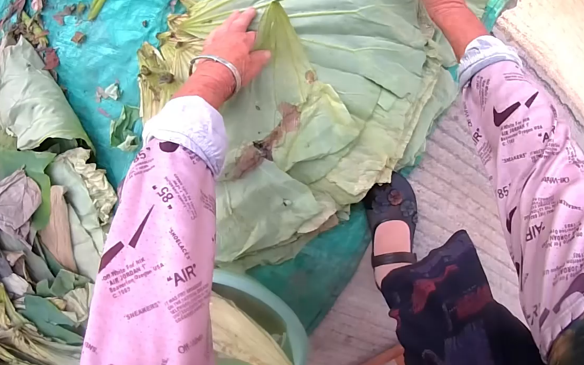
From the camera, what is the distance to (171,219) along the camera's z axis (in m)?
0.232

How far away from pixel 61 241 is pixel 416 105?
2.106 feet

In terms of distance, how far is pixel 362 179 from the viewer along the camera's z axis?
0.446 metres

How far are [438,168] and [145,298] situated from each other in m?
0.485

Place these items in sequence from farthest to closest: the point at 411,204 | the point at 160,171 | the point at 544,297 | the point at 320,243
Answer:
the point at 320,243, the point at 411,204, the point at 160,171, the point at 544,297

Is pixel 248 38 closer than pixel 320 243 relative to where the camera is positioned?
Yes

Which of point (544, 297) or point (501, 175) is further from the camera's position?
point (501, 175)

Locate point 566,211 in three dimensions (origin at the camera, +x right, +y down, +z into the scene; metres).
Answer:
(0.205, 0.012, 0.175)

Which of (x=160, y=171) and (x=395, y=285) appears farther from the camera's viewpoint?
(x=395, y=285)

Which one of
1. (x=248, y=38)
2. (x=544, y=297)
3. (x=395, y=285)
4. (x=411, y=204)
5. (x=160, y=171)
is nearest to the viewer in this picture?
(x=544, y=297)

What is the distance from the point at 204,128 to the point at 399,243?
36.0 cm

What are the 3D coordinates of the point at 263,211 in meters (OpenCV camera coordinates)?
(-0.042, 0.042, 0.472)

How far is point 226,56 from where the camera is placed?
330mm

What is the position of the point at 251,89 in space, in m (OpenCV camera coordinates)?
(-0.053, -0.125, 0.414)

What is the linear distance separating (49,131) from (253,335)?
1.595ft

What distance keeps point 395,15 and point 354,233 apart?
35.9 centimetres

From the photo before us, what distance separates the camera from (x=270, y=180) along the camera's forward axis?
438 millimetres

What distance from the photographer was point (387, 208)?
1.608ft

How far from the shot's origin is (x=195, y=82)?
306mm

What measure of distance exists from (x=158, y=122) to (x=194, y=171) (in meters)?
0.060

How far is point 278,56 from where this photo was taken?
412 mm

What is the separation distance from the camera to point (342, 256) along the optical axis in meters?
0.551

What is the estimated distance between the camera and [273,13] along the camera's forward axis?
0.367m
